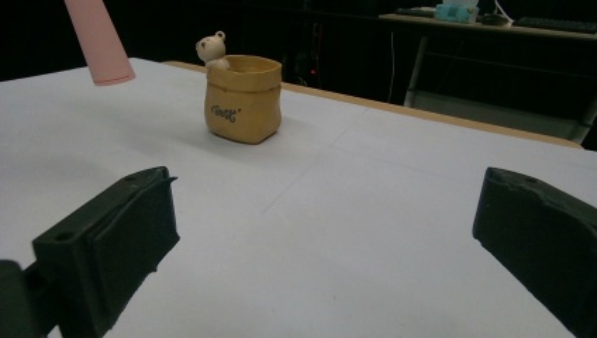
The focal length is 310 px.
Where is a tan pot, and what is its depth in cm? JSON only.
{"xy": [242, 97], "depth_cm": 30.0}
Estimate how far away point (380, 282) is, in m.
0.182
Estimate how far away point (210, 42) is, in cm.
29.3
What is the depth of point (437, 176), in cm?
28.8
